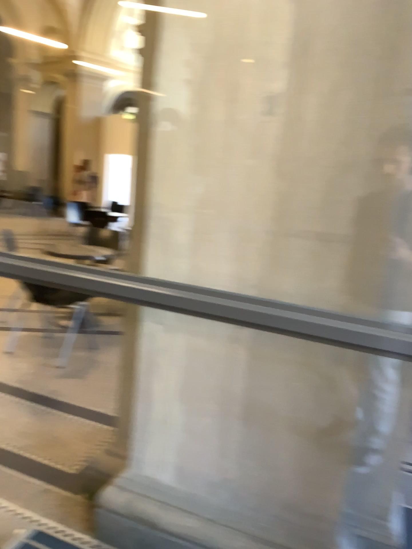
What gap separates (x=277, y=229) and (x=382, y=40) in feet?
2.06

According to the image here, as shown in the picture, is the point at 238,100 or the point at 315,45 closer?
the point at 315,45

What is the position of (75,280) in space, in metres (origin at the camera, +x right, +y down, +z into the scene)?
(-0.39, 0.02, 1.37)

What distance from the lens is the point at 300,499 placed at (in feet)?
5.38

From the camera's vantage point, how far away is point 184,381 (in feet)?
5.75

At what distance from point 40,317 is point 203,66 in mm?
3220

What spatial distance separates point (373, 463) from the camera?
1.71 m

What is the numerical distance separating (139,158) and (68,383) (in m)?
1.94

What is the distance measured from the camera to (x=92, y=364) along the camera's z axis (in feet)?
11.5

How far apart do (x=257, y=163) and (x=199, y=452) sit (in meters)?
1.09

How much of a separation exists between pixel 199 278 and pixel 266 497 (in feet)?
2.74

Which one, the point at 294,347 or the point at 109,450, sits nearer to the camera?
the point at 294,347

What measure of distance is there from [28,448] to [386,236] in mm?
2086

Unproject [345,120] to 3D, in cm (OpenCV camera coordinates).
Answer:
(42, -47, 141)

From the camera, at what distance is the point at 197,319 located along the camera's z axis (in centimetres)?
168

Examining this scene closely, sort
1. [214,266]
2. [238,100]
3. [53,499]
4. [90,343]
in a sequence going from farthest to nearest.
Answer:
1. [90,343]
2. [53,499]
3. [214,266]
4. [238,100]

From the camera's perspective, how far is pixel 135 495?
1843mm

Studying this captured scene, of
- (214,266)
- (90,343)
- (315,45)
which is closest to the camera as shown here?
(315,45)

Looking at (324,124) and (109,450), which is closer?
(324,124)

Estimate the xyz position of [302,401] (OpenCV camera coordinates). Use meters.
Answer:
(0.33, 0.44, 1.59)

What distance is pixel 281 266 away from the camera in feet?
5.08

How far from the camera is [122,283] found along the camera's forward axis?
51.7 inches

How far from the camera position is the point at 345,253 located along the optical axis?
4.80 ft
